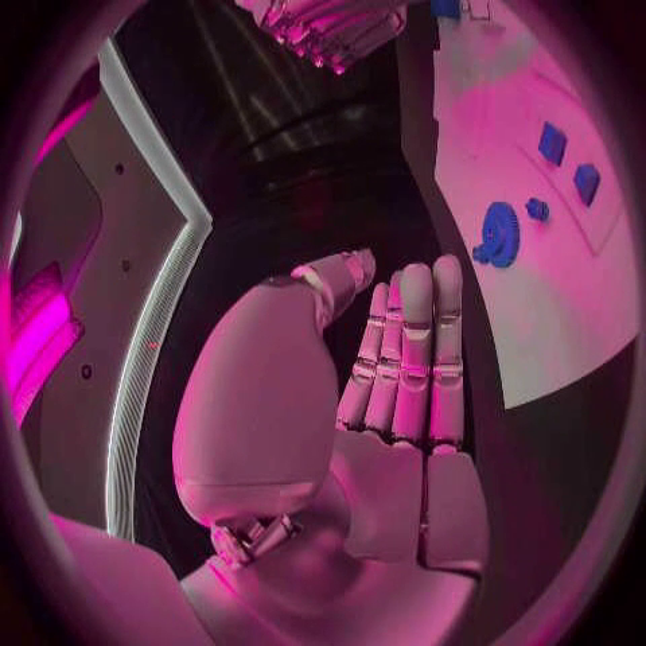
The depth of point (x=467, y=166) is 163 mm.
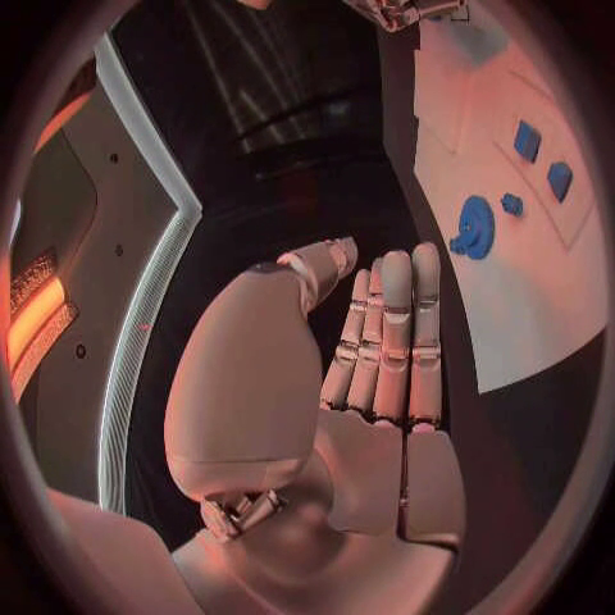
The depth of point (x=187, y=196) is 1223 mm.
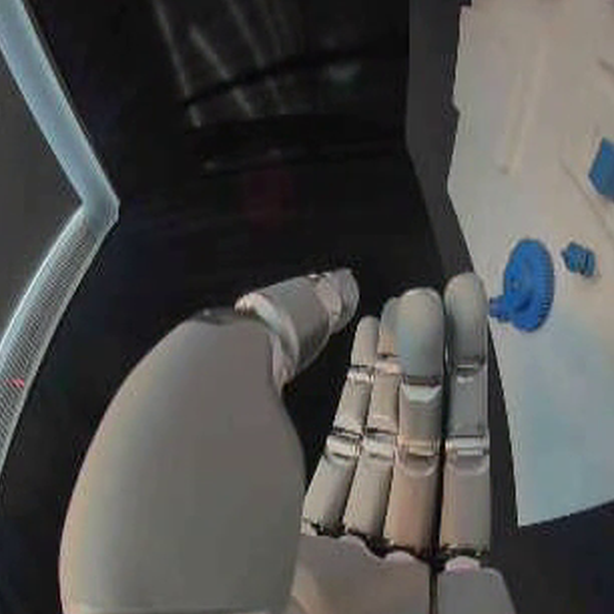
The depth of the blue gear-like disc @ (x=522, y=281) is 167 mm.
